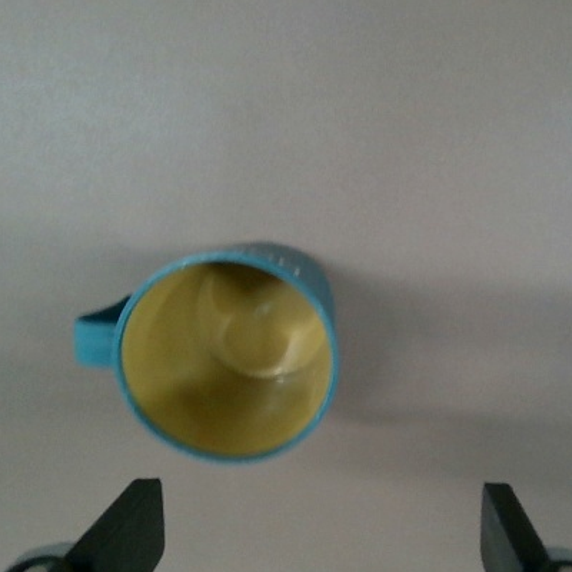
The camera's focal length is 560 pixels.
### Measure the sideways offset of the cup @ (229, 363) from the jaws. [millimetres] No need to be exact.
61 mm left

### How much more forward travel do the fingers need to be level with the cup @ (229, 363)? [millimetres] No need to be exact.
138 mm

